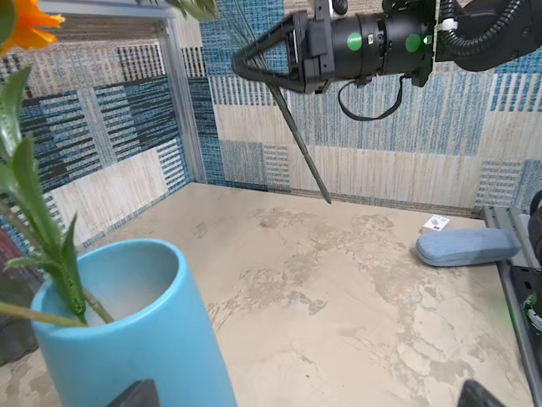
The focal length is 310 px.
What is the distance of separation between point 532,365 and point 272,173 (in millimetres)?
640

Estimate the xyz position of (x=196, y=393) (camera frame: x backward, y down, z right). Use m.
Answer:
(-0.171, 0.096, -0.039)

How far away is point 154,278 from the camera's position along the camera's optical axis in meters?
0.204

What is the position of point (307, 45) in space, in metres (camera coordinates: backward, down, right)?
(-0.302, -0.139, 0.036)

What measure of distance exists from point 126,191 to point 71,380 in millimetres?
655

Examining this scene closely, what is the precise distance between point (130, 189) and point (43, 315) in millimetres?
656

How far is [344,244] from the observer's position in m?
0.554

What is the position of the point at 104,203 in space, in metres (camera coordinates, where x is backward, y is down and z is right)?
(-0.703, 0.002, -0.345)

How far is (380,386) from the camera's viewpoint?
318 mm

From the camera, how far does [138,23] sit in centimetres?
73.6

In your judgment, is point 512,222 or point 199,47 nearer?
point 512,222

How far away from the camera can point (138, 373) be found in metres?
0.146

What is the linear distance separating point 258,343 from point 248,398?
0.220ft

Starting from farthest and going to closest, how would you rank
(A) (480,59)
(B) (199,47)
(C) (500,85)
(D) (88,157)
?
(B) (199,47)
(D) (88,157)
(C) (500,85)
(A) (480,59)

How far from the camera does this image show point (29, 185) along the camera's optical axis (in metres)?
0.148

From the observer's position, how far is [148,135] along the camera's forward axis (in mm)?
789

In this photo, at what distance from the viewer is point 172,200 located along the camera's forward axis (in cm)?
78.1

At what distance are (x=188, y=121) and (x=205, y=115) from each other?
5.0 cm

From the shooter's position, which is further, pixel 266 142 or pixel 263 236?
pixel 266 142

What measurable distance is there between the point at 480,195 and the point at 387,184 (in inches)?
7.60

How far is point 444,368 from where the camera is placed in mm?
325

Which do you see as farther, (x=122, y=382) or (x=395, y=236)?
(x=395, y=236)

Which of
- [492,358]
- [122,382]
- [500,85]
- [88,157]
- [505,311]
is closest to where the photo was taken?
[122,382]
